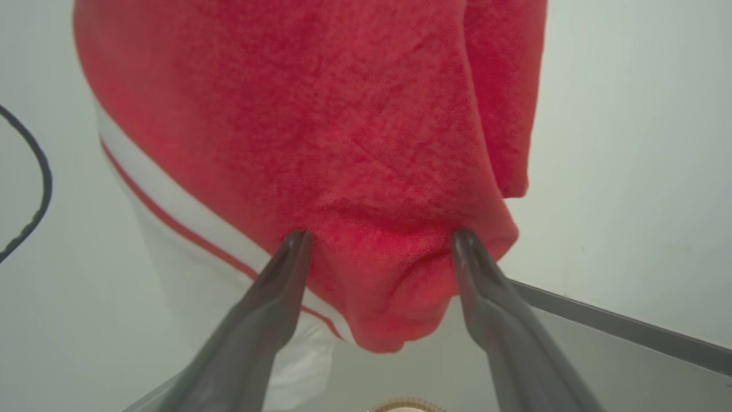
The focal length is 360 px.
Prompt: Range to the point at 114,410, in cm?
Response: 62.3 centimetres

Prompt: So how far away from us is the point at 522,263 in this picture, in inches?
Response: 26.9 inches

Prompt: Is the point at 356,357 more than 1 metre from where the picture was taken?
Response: nope

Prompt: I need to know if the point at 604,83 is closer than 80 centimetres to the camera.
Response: yep

